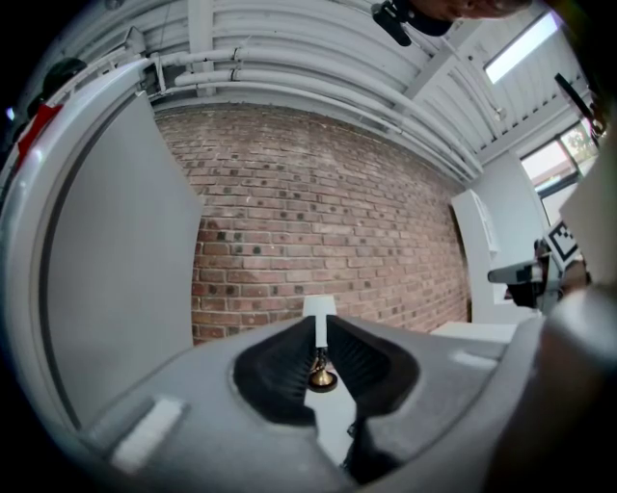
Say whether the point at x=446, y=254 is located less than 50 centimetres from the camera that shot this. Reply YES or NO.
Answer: NO.
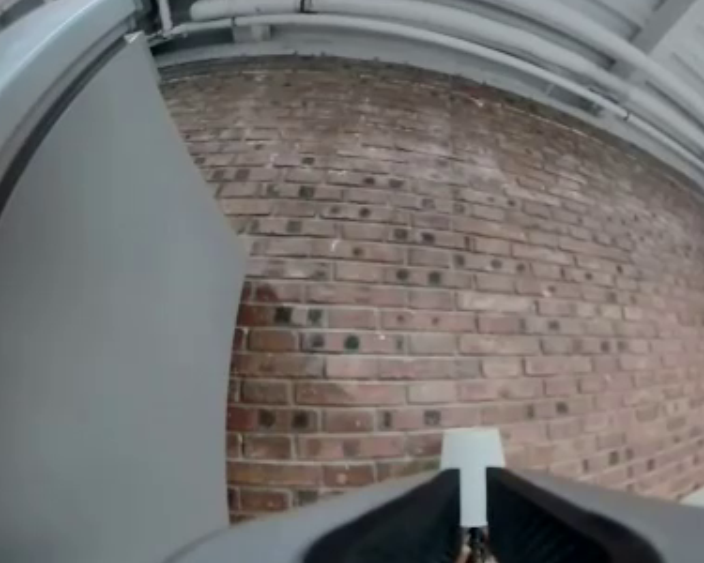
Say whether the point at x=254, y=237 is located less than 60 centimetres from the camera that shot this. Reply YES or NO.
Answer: NO.
